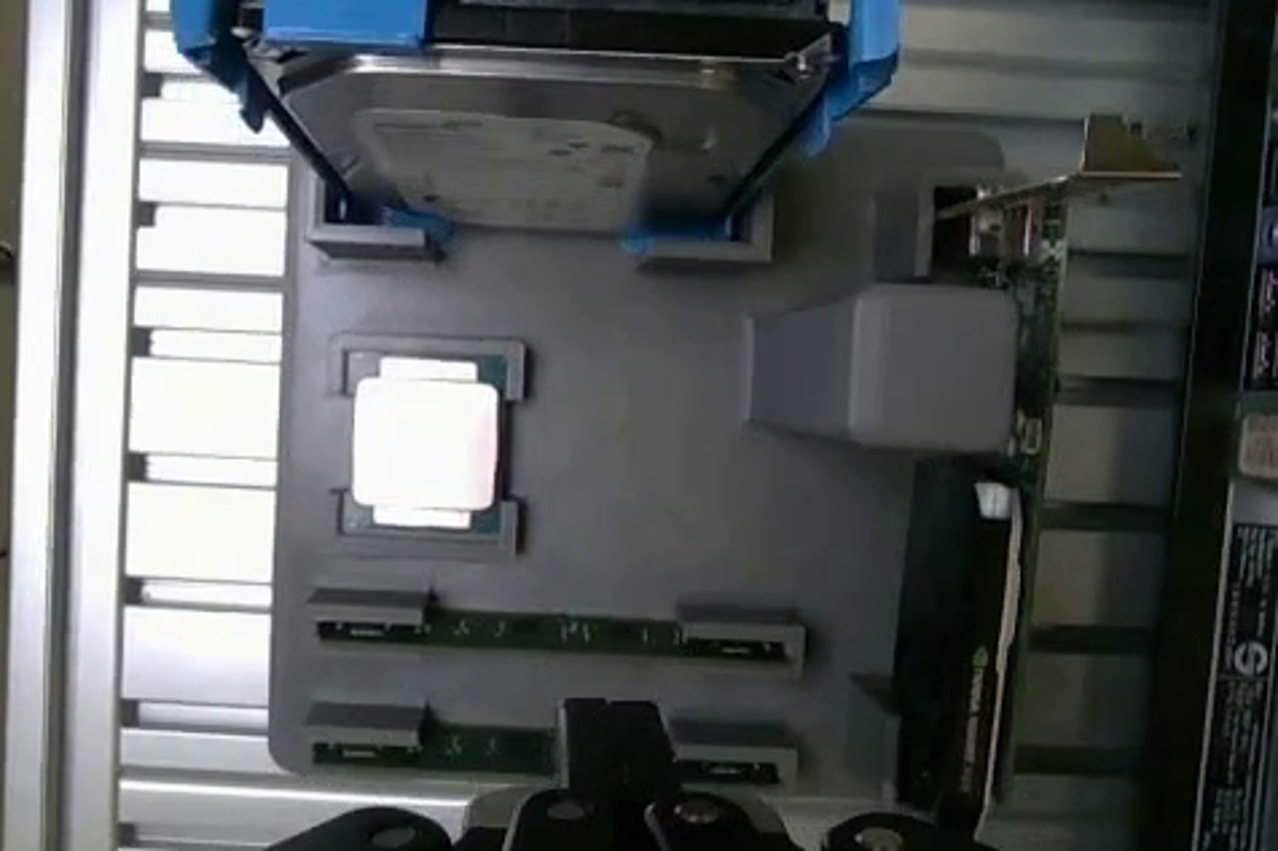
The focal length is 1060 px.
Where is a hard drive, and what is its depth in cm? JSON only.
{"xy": [492, 89], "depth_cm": 18.5}
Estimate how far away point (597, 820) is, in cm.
11.1
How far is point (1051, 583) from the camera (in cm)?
33.2
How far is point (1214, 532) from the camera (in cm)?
31.2
